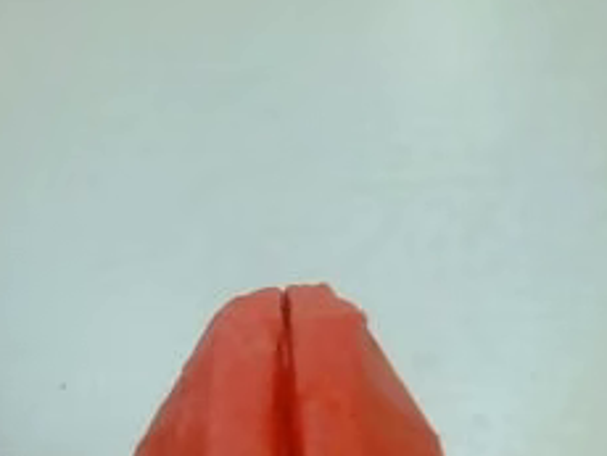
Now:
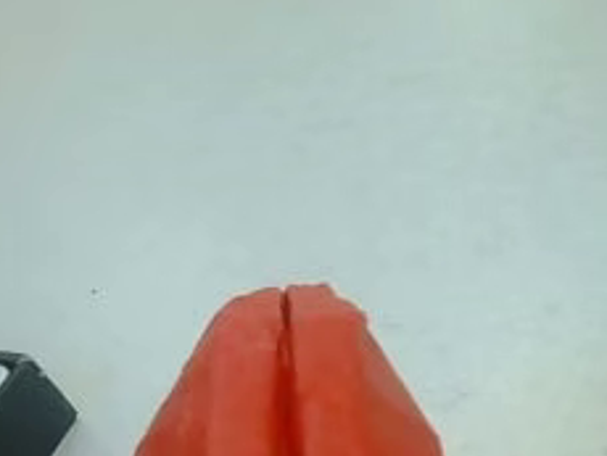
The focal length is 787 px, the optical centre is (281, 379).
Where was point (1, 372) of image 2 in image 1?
out of view
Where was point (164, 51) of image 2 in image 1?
[134, 145]
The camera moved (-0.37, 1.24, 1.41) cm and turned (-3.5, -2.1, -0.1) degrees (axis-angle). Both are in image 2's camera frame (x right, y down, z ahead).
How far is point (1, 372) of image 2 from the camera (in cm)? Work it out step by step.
Match in image 1: out of view, so can't triangulate
Depth ≈ 17.0 cm
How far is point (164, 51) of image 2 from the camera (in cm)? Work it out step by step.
Match in image 1: (134, 145)
Lens distortion: small
Corrected for the turn = (134, 145) rotated by (3.5, 2.1, 0.1) degrees = (161, 93)
Shift in y = 93 - 51 = 42 px
Pixels from centre = 93 - 379 = -286 px
Depth = (focal length * move down - pixels from centre * move ahead) / shift = (787 * 1.24 - (-286) * 1.41) / 42 = (975.88 - (-403.26)) / 42 = 1379.14 / 42 = 32.8 cm
